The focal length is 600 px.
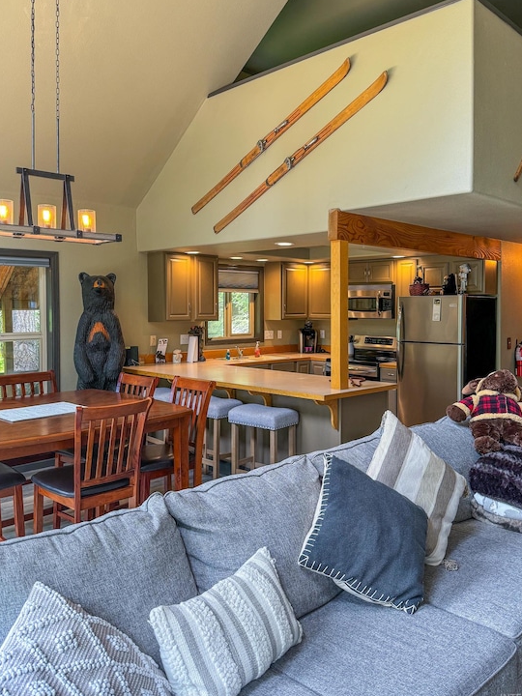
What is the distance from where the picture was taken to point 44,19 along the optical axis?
12.8 ft

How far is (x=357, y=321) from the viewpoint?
7.69 metres

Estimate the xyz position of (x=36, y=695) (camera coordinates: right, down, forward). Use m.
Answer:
(-0.45, 0.69, 1.23)

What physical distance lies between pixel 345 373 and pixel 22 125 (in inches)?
124

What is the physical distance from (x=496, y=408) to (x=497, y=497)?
575 mm

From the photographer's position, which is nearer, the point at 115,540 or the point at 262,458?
the point at 115,540

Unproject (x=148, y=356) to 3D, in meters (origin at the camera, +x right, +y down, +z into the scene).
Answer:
(-1.17, 0.08, 6.24)

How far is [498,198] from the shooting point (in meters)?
3.81

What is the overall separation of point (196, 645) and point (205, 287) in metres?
5.15

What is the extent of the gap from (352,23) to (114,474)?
477 cm

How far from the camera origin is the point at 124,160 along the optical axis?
5400mm

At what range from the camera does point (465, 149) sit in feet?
11.6

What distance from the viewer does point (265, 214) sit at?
4.87 metres

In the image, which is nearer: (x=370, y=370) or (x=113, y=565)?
(x=113, y=565)

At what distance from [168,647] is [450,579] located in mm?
1114

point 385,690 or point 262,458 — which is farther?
point 262,458

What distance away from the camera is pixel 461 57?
3.50 meters

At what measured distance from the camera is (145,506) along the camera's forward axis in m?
1.89

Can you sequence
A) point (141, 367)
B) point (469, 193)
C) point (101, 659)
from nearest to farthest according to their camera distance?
point (101, 659) < point (469, 193) < point (141, 367)

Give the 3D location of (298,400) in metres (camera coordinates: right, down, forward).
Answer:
(0.30, 0.41, 4.72)

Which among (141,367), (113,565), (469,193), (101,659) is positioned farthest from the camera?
(141,367)

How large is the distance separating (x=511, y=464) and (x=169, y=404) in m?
2.11

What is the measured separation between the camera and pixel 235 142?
5.06 m
